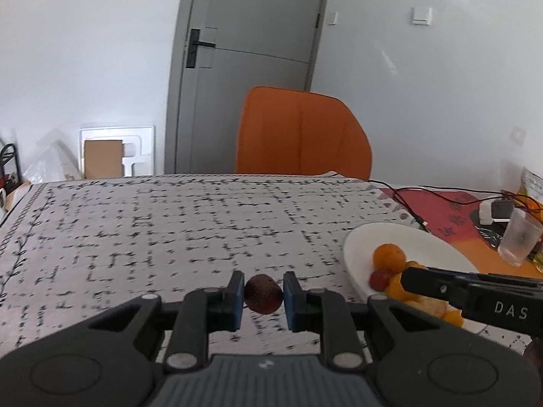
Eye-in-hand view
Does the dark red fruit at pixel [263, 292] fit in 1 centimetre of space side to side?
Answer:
No.
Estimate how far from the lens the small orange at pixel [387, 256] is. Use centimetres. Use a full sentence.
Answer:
Looking through the camera, the small orange at pixel [387, 256] is about 30.8 centimetres away.
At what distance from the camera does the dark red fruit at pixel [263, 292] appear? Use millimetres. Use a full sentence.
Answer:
The camera sees the dark red fruit at pixel [263, 292] at a depth of 137 millimetres.
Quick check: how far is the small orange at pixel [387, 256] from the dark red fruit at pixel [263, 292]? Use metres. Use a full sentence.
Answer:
The distance of the small orange at pixel [387, 256] from the dark red fruit at pixel [263, 292] is about 0.223 metres.
